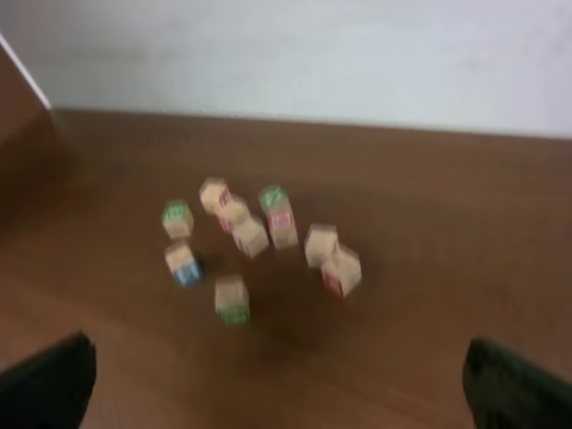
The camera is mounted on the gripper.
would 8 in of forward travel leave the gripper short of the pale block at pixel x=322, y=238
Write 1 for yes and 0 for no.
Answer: 1
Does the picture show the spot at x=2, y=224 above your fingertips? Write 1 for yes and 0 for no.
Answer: 1.
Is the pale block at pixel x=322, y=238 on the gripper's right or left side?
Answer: Right.
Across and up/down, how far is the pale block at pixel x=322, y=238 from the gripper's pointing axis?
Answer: 1.9 in to the right, 5.3 in down.
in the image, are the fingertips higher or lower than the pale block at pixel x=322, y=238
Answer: Lower.
